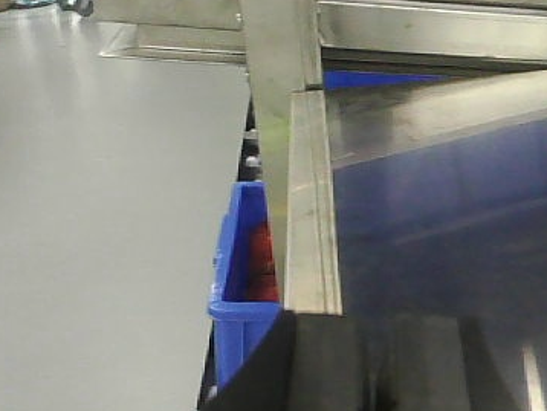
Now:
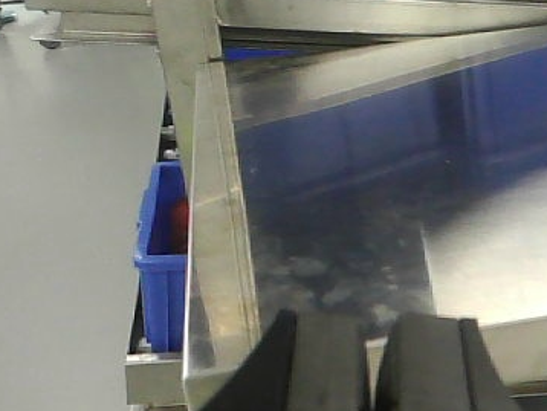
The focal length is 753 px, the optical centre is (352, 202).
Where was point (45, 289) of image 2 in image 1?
[118, 295]
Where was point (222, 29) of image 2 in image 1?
[324, 51]
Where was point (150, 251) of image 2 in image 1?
[227, 295]
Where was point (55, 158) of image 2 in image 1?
[137, 151]
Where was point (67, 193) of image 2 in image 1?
[147, 190]
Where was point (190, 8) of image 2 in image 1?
[287, 24]
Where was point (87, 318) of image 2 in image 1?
[159, 331]
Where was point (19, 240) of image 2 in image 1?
[96, 239]
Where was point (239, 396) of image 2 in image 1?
on the gripper
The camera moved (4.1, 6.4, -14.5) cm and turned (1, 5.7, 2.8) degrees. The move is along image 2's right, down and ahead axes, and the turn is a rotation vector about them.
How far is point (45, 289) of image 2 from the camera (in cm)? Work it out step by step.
Match in image 1: (118, 295)
Lens distortion: small
With the camera's turn undone = (118, 295) rotated by (-1, -5.7, -2.8) degrees = (38, 326)
Shift in y = 326 - 289 = 37 px
Pixels from centre = 326 - 202 = 124 px
Depth = (focal length * move down - pixels from centre * move ahead) / shift = (753 * 6.4 - 124 * (-14.5)) / 37 = (4819.2 - (-1798)) / 37 = 6617.2 / 37 = 178.8 cm
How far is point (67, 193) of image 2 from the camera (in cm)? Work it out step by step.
Match in image 1: (147, 190)
Lens distortion: small
With the camera's turn undone = (147, 190) rotated by (-1, -5.7, -2.8) degrees = (64, 215)
Shift in y = 215 - 193 = 22 px
Pixels from centre = 215 - 202 = 13 px
Depth = (focal length * move down - pixels from centre * move ahead) / shift = (753 * 6.4 - 13 * (-14.5)) / 22 = (4819.2 - (-188.5)) / 22 = 5007.7 / 22 = 227.6 cm
